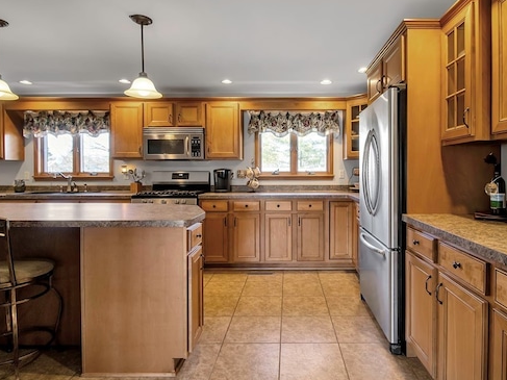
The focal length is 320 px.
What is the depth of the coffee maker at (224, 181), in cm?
428.9
